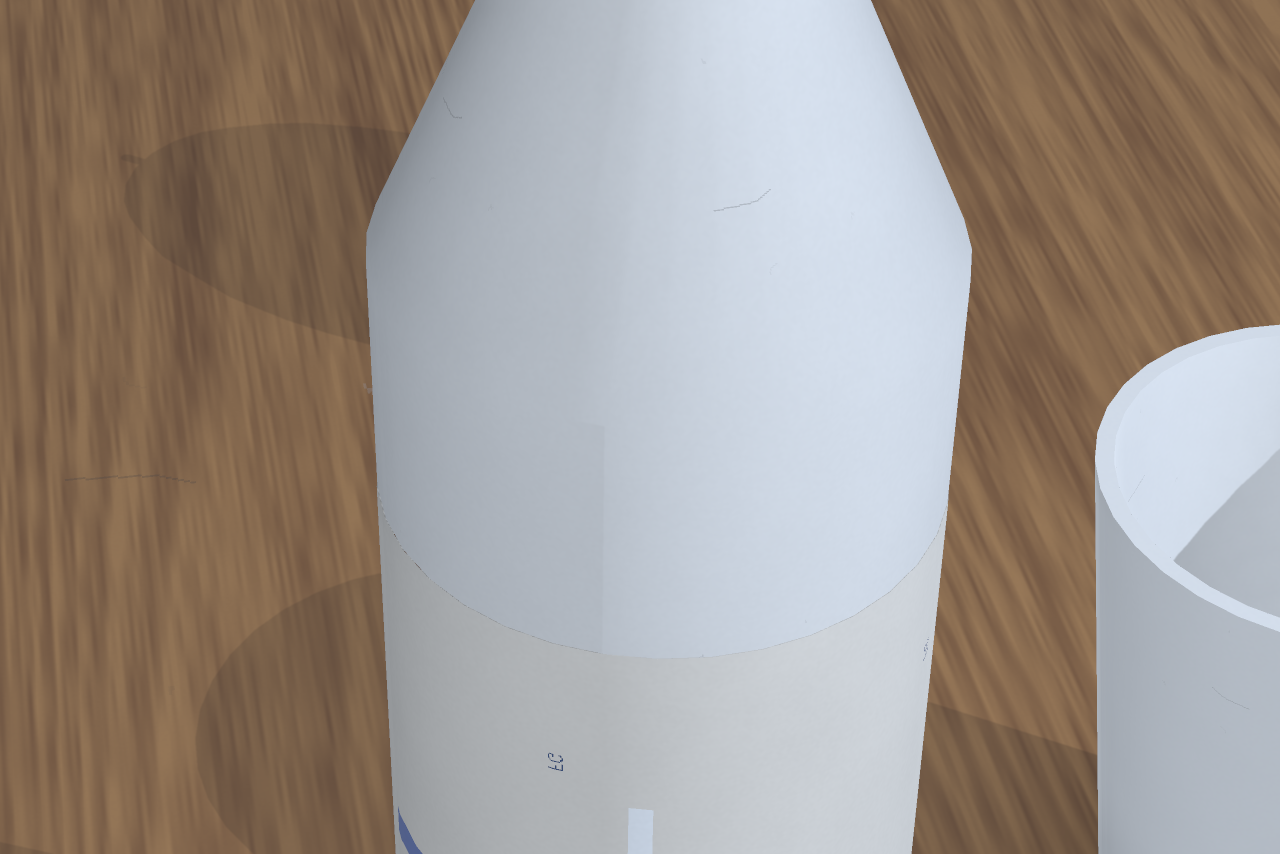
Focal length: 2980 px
### Identify whichever of the spot at column 577, row 167 and the spot at column 20, row 573 lies farther from the camera.
The spot at column 20, row 573

### Report the point-to-point distance between the spot at column 1217, row 549 and the spot at column 577, row 167.
~8.5 in

### Give the depth of the spot at column 1217, row 549 relative to the camera.
~20.5 in

### So how far away from us is the spot at column 1113, row 659 in this picture?
~18.9 in

### Depth of the spot at column 1253, row 578 minus depth of the spot at column 596, row 661?
~6.1 in

### Q: distance between the spot at column 1253, row 578 and the spot at column 596, row 661?
~7.6 in

